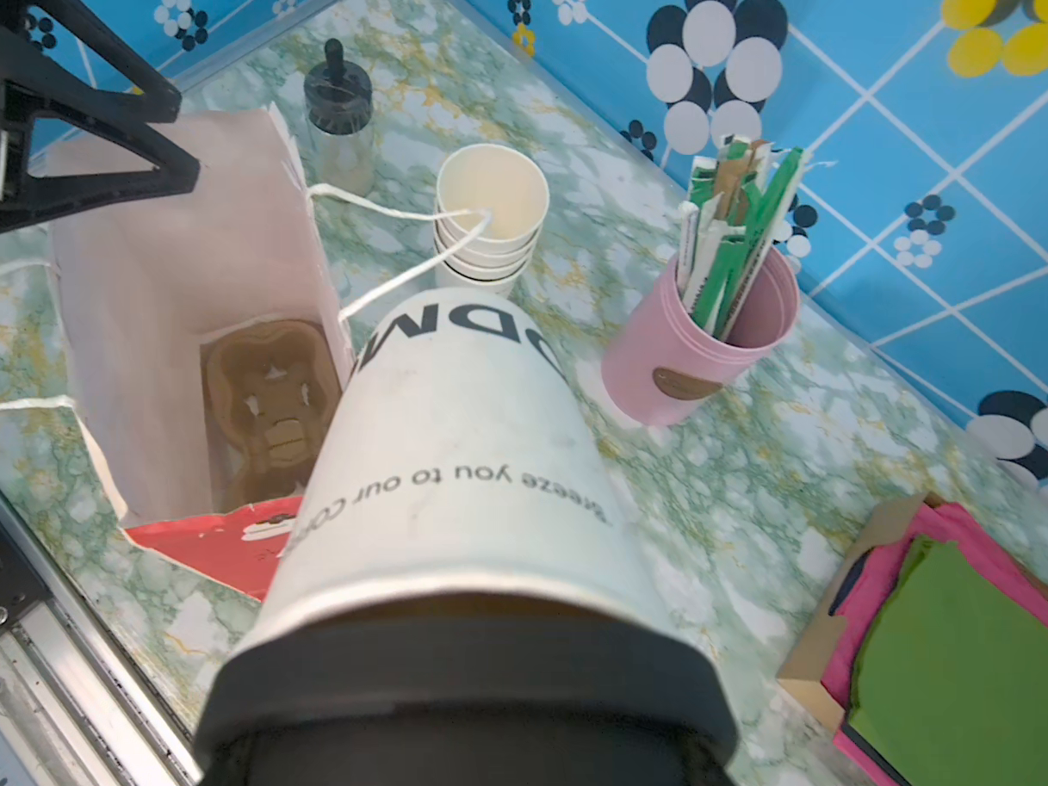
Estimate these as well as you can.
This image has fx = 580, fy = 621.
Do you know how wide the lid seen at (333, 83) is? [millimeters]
approx. 61 millimeters
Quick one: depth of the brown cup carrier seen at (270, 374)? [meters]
approx. 0.531 meters
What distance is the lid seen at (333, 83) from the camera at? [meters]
approx. 0.525 meters
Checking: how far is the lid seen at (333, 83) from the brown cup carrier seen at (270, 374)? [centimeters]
approx. 25.4 centimeters
